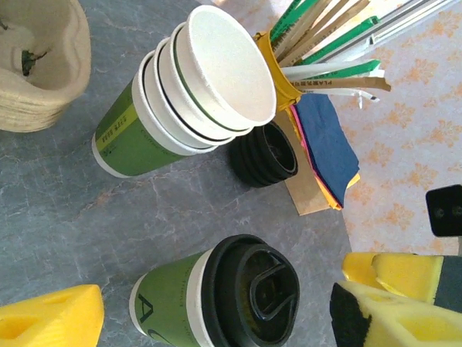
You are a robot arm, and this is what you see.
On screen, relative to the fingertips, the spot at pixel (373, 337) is lower.
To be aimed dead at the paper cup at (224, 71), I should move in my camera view up.
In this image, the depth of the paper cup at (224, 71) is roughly 219 mm.
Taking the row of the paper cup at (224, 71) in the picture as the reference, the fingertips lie below it.
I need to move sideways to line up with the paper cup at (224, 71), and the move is 6 mm right.
